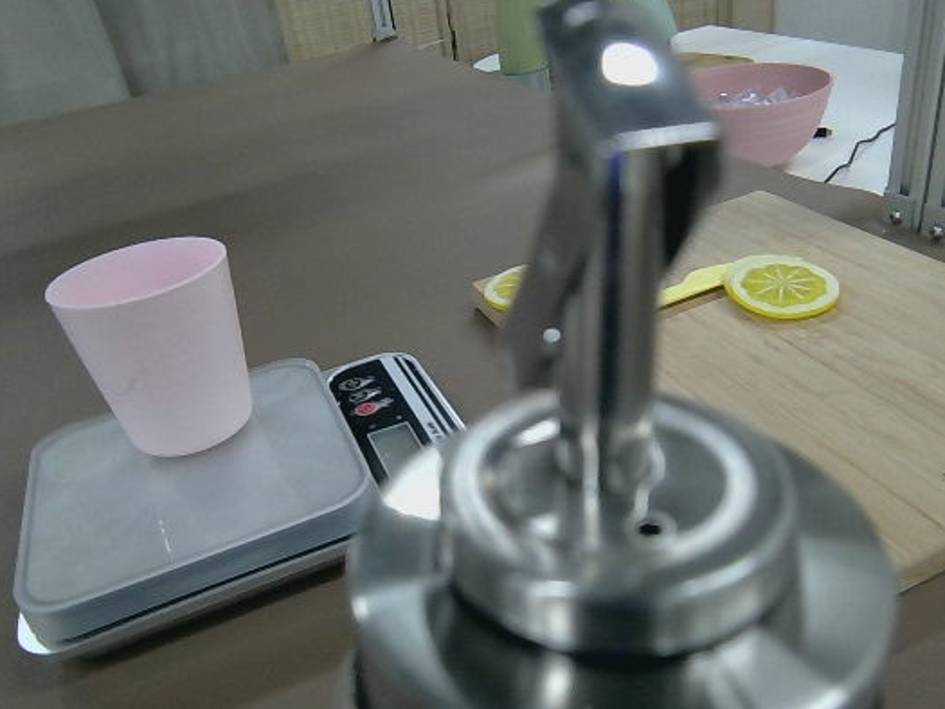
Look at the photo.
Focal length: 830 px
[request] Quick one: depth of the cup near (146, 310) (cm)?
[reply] Close to 33.5cm.
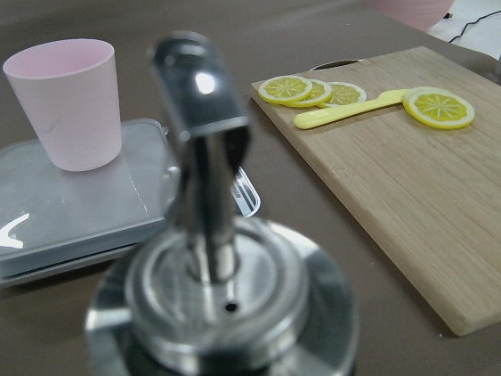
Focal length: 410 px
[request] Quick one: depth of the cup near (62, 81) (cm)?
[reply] Close to 26.5cm.
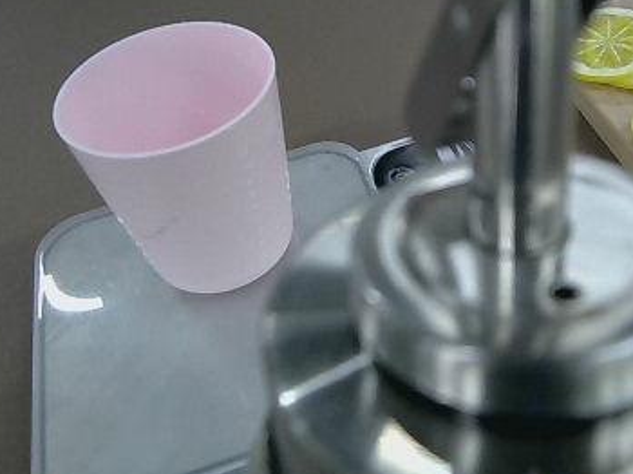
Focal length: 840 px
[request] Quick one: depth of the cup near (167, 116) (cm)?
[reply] Close to 33.0cm.
